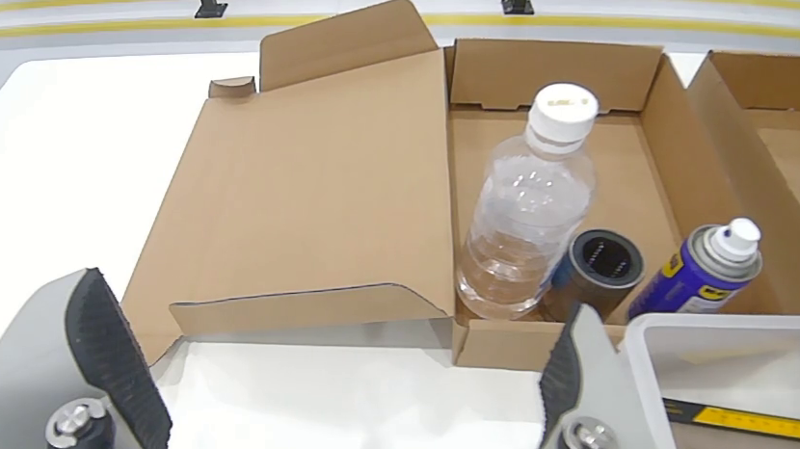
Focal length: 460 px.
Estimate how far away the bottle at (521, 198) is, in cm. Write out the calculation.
True size: about 6.0 cm
Edges: (482, 187), (583, 217)
Apparent size = sqrt((583 - 482)^2 + (217 - 187)^2) = 105 px
Distance from the camera = focal length * true size / apparent size = 460 * 6.0 / 105 = 26.3 cm
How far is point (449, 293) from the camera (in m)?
0.305
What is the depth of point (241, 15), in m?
2.178
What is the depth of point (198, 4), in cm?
223.4
